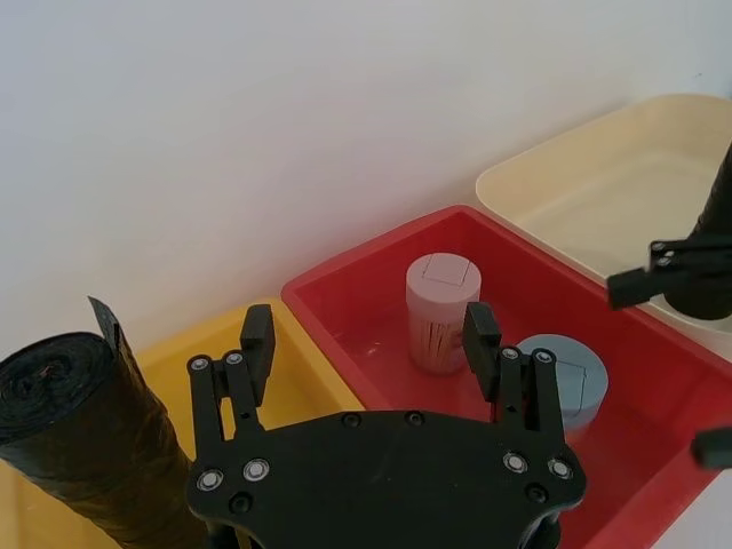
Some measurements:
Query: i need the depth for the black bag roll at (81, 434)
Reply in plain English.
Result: 15.1 centimeters, roughly.
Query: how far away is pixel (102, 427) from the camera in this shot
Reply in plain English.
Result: About 15.6 centimeters.
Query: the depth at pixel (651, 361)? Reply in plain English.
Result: Roughly 27.9 centimeters.
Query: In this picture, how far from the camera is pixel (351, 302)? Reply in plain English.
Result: Pixel (351, 302) sits about 36.5 centimeters away.
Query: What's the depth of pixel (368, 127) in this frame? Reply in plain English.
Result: Its depth is about 35.2 centimeters.
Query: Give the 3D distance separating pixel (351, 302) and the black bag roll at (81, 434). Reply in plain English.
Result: About 23.2 centimeters, straight-line.
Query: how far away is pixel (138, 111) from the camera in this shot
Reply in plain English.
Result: 25.9 centimeters.
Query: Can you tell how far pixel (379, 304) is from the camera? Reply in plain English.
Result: About 38.4 centimeters.
